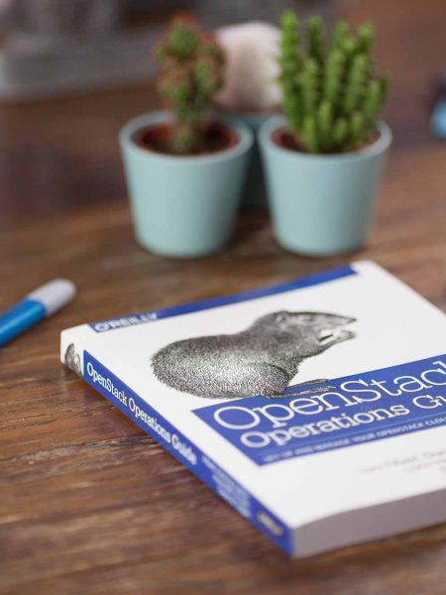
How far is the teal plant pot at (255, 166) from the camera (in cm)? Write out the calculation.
Edges: (247, 113), (245, 208)
Physical size ≈ 6.2 cm
Size in the image = √((247 - 245)² + (208 - 113)²) = 95 px
Focal length ≈ 2120 px
Depth = focal length · physical size / size in the image = 2120 · 6.2 / 95 = 138.4 cm
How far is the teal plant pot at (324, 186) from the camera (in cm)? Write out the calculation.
Edges: (282, 115), (282, 247)
Physical size ≈ 8.2 cm
Size in the image = 247 - 115 = 132 px
Depth = focal length · physical size / size in the image = 2120 · 8.2 / 132 = 131.7 cm
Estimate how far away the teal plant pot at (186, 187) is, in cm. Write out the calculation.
Edges: (167, 111), (168, 257)
Physical size ≈ 9.1 cm
Size in the image = √((168 - 167)² + (257 - 111)²) = 146 px
Depth = focal length · physical size / size in the image = 2120 · 9.1 / 146 = 132.1 cm
